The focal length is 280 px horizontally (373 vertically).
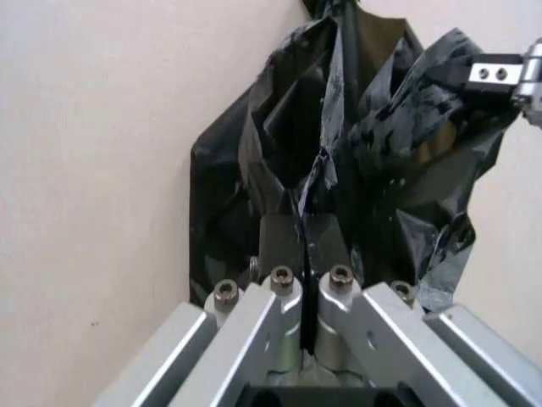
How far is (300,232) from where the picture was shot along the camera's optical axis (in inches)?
4.61

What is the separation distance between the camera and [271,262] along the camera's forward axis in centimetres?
10.3

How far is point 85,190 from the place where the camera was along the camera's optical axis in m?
0.280

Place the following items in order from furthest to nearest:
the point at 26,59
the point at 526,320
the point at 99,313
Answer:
the point at 526,320, the point at 99,313, the point at 26,59

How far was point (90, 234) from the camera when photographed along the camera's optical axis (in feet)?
0.949

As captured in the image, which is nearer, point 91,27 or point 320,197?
point 320,197

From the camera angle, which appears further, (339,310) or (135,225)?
(135,225)

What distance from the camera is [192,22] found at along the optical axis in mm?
283

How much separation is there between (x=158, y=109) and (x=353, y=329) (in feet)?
0.885

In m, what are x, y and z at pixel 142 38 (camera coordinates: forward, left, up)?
(0.270, 0.126, 0.123)

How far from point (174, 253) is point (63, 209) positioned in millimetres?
115

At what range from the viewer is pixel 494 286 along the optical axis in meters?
0.565

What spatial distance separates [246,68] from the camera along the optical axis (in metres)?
0.310

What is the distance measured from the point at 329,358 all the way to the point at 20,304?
33.6 cm

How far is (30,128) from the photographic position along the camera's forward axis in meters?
0.254

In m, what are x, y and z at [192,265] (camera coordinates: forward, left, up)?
(0.310, 0.087, -0.052)

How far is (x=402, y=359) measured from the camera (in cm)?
6.7

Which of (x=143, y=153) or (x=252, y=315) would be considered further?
(x=143, y=153)

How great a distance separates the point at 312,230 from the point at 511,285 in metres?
0.695

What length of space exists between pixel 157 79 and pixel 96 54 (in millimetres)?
55

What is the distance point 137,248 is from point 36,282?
99mm

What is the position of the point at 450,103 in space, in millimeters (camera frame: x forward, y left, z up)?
(201, -133, 56)

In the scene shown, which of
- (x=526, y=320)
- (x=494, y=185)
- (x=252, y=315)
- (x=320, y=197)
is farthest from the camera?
(x=526, y=320)
